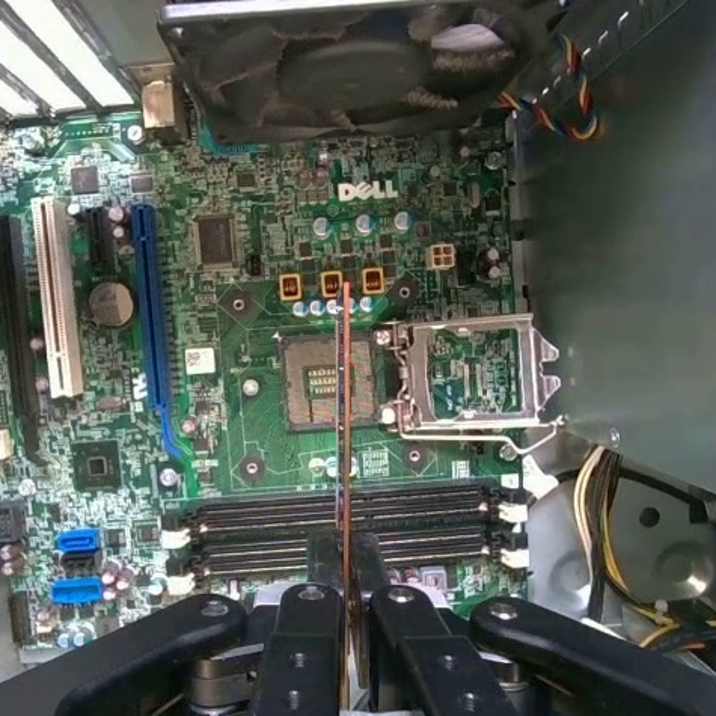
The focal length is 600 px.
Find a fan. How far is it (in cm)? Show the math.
Location: (392, 68)
Edge pixels: (180, 73), (521, 68)
Size in the image = sqrt((521 - 180)^2 + (73 - 68)^2) = 341 px
Real size ≈ 9.5 cm
Distance = focal length * real size / size in the image = 600 * 9.5 / 341 = 16.7 cm
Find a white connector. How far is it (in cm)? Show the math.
Location: (56, 290)
Edge pixels: (48, 200), (67, 396)
Size in the image = sqrt((67 - 48)^2 + (396 - 200)^2) = 197 px
Real size ≈ 8.5 cm
Distance = focal length * real size / size in the image = 600 * 8.5 / 197 = 25.9 cm
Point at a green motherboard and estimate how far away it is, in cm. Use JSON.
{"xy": [181, 448], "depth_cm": 27.6}
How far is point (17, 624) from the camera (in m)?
0.28
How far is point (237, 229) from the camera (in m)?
0.27
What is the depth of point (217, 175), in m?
0.27
